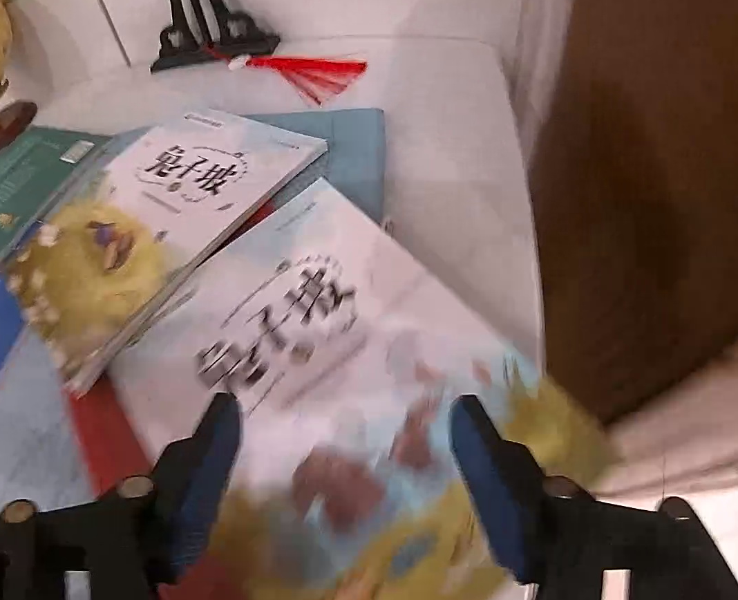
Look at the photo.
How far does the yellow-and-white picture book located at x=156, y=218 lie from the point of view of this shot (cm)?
25.3 centimetres
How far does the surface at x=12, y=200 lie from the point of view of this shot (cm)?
29.3 centimetres
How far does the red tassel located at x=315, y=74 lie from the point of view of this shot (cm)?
35.5 centimetres
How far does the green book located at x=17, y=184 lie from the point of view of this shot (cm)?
30.6 centimetres
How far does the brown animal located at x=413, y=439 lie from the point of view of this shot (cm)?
17.6 centimetres
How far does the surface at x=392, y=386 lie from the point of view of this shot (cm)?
18.8 centimetres
